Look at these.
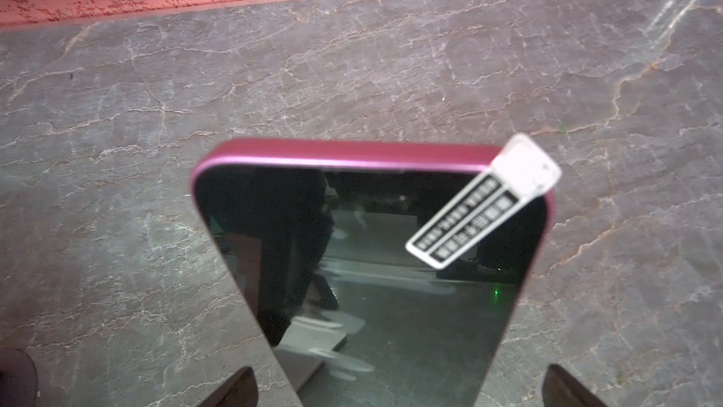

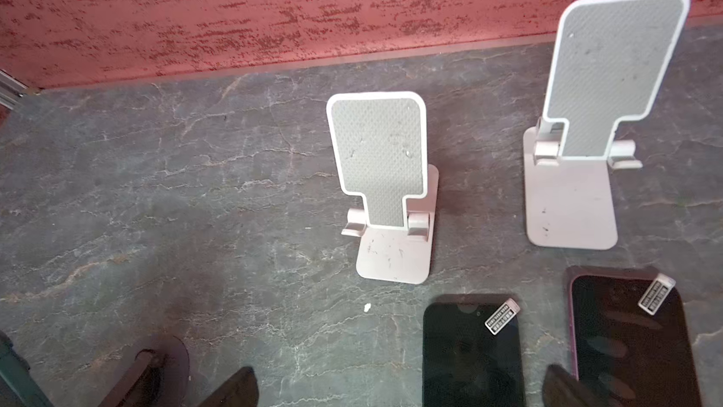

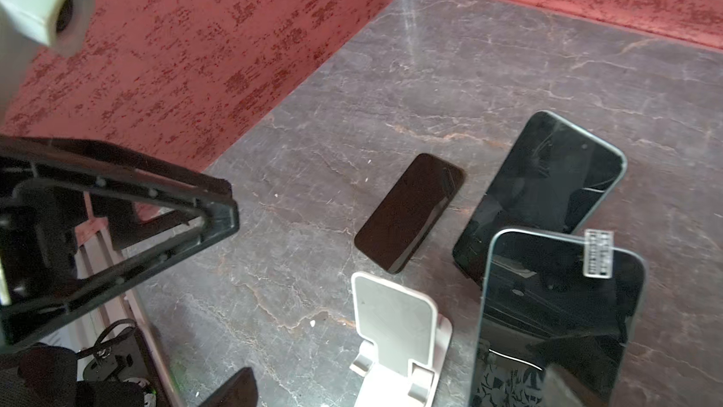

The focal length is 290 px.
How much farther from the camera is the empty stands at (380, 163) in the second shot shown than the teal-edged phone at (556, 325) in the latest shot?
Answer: 47 millimetres
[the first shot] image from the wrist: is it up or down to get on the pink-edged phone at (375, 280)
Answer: up
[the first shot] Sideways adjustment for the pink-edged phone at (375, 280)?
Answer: 4 millimetres to the left
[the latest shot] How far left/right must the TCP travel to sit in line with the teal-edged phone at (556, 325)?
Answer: 88 millimetres to the right
